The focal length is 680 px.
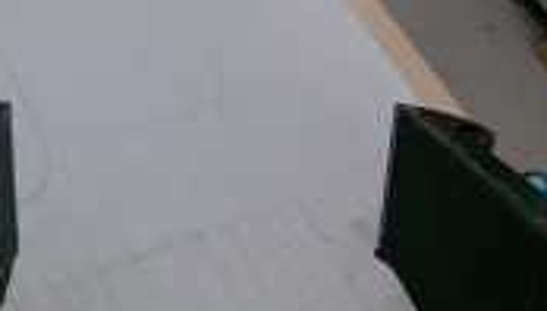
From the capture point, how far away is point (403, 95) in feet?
1.724

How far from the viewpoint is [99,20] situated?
0.343 meters

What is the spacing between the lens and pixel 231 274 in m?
0.308

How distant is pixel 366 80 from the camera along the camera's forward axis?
19.72 inches

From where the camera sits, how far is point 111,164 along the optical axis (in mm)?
296

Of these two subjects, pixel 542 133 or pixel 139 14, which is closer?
pixel 139 14

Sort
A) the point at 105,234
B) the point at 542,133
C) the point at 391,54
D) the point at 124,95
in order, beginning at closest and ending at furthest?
1. the point at 105,234
2. the point at 124,95
3. the point at 391,54
4. the point at 542,133

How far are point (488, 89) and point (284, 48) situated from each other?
7.211ft

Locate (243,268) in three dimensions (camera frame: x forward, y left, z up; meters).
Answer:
(0.316, 0.015, -0.051)

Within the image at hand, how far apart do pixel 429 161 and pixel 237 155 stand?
26.3 centimetres

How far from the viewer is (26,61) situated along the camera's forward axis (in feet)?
0.964

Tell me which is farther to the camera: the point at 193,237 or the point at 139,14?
the point at 139,14

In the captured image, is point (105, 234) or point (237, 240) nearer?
point (105, 234)

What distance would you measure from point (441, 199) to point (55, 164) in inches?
8.29

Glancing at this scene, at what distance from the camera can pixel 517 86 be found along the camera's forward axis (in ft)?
8.972

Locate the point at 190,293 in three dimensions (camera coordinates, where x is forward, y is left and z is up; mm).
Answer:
(286, 35, -57)

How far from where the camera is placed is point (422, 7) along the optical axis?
2.600 metres

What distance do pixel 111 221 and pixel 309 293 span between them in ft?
0.355

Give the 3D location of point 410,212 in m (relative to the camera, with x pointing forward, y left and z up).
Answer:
(0.103, -0.019, -0.008)

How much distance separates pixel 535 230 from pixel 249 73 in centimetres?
33.9

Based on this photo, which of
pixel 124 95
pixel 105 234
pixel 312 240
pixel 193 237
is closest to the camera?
pixel 105 234

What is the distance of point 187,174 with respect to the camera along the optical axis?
0.325 m

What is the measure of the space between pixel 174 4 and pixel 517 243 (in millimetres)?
344
